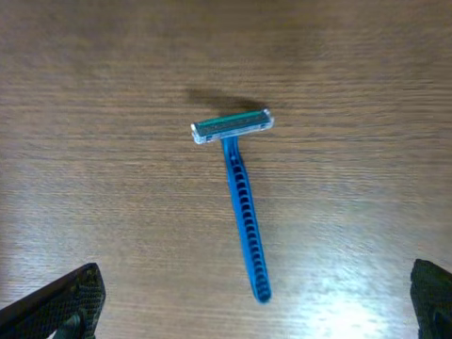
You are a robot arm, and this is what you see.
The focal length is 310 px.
> I need the offset from my fingertips to the blue razor along my own left/right, up/down and forward/back axes. Reply in plain English.
The blue razor is 13mm to the left, 23mm up and 86mm forward.
